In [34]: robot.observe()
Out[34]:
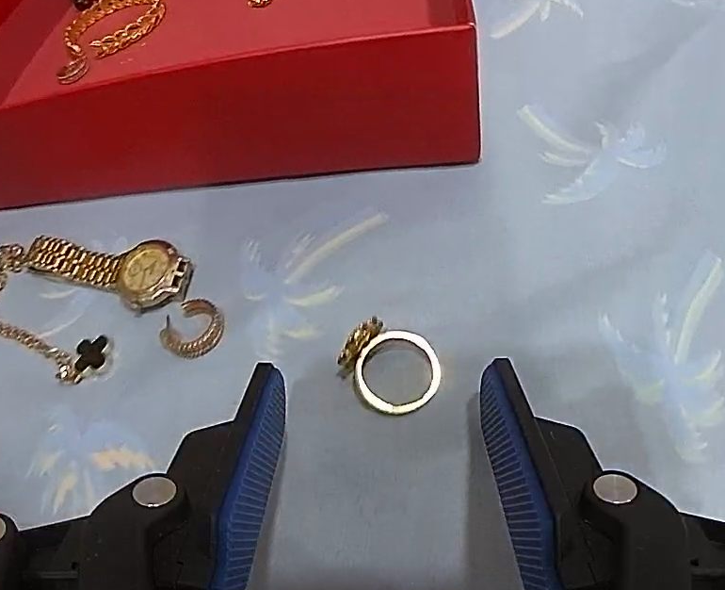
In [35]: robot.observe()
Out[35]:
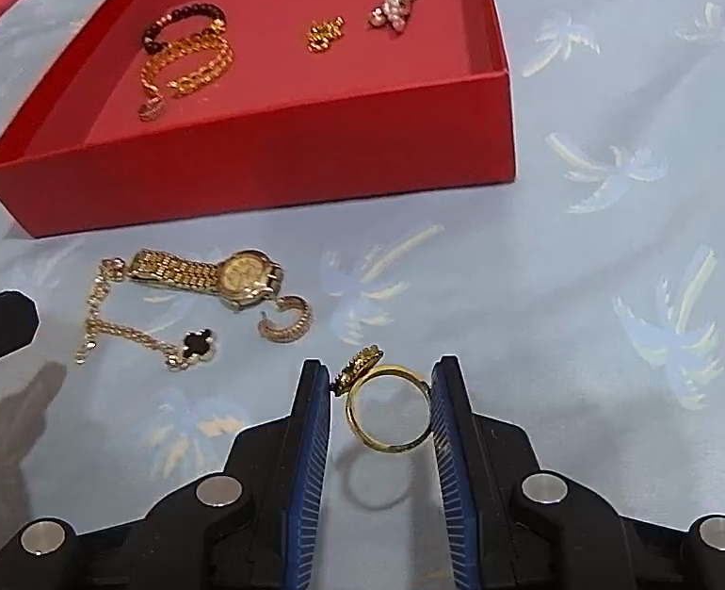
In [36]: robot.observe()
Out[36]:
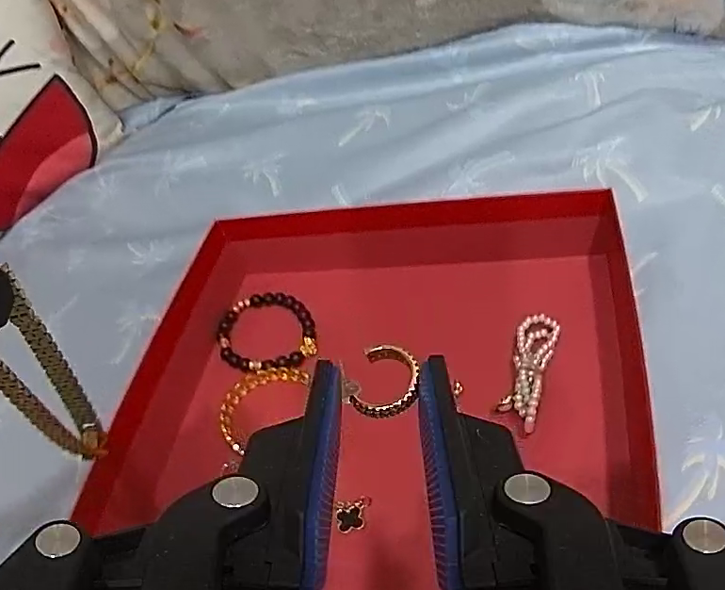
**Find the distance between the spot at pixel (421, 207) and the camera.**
0.323 metres

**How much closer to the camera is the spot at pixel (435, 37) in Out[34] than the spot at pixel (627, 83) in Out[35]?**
0.093 metres

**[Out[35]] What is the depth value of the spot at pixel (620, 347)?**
0.165 metres

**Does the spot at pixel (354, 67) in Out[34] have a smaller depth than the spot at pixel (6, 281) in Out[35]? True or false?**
true

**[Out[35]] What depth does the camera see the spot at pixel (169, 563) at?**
0.067 metres

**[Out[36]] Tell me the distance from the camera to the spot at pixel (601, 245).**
0.310 metres

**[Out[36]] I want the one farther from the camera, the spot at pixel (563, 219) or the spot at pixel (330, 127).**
the spot at pixel (330, 127)

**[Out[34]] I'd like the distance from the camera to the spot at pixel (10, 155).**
0.178 metres

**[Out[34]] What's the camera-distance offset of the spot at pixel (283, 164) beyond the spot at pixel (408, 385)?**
0.038 metres

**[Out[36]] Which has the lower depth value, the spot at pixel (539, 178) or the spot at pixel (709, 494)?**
the spot at pixel (709, 494)

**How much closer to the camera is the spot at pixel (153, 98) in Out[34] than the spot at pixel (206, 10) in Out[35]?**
0.207 metres

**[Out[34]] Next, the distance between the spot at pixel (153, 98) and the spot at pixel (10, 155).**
0.069 metres

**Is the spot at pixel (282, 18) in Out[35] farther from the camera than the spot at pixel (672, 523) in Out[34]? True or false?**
true

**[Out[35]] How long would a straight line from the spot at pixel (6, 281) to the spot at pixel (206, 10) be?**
0.232 metres

